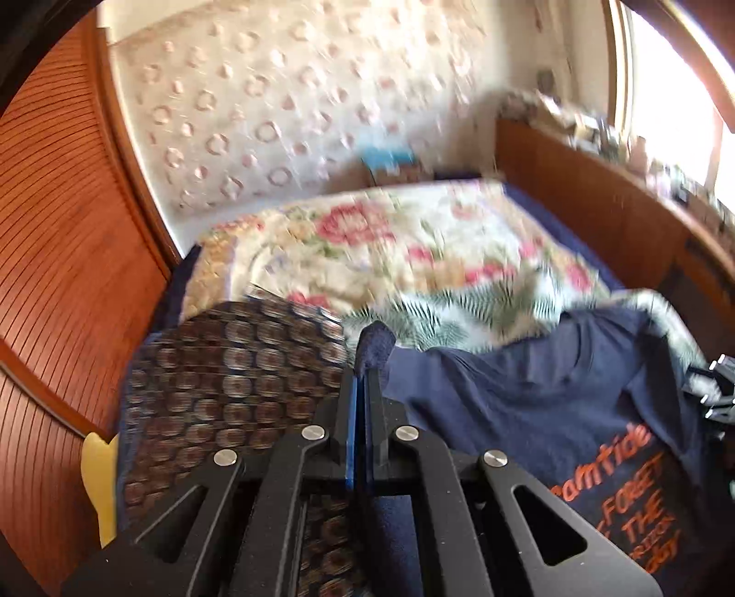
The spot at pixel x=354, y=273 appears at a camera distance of seventy-five centimetres.
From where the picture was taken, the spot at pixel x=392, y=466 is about seven centimetres away.
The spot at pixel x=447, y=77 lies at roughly one hundred twenty-two centimetres from the camera.
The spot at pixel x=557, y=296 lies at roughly fifty-one centimetres from the camera.
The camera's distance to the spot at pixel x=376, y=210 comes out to ninety-nine centimetres.
